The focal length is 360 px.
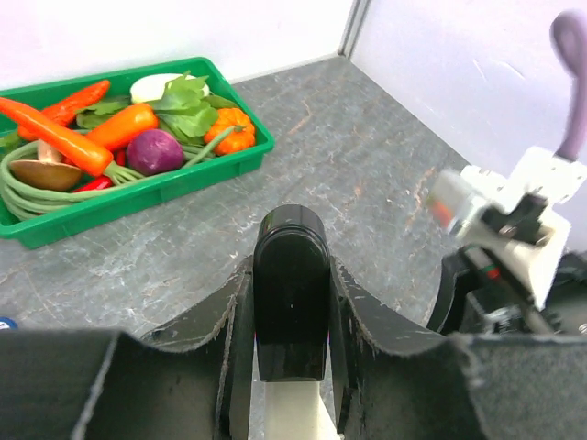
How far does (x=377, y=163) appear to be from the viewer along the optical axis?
668mm

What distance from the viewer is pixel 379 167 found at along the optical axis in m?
0.663

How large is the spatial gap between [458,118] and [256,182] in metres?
0.457

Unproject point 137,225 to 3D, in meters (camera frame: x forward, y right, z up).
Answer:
(0.495, -0.224, -0.007)

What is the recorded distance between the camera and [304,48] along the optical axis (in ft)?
2.670

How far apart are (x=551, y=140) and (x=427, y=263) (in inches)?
12.91

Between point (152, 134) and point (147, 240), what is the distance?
146mm

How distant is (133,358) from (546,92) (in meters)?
0.754

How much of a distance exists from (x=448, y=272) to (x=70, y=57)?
0.600 meters

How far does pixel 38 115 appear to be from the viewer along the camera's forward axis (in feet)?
1.456

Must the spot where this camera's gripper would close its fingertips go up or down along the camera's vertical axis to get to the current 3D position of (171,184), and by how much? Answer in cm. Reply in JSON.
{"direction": "up", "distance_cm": 7.0}

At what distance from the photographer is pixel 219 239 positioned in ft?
1.671

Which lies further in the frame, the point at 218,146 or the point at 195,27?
the point at 195,27

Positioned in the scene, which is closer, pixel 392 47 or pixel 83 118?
pixel 83 118

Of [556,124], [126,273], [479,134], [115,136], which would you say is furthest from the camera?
[479,134]

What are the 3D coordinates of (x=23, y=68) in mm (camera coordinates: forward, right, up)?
(502, -389, 216)

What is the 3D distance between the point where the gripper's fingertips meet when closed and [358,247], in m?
0.412

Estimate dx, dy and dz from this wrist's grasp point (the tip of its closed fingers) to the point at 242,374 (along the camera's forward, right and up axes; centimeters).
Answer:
(-5.7, -1.3, -2.0)

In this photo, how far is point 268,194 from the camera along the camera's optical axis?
22.59 inches

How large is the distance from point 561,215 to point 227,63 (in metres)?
0.702

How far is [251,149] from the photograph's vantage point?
0.537 m

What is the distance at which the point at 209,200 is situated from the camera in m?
0.545

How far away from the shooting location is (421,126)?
0.762m

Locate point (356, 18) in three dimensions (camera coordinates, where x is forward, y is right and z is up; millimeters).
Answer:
(825, 133, 468)

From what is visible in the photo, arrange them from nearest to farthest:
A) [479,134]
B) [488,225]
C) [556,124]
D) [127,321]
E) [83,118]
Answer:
[488,225], [127,321], [83,118], [556,124], [479,134]

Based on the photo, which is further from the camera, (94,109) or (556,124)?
(556,124)

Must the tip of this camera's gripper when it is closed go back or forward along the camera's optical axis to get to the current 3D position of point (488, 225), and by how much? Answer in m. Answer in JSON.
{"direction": "forward", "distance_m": 0.028}
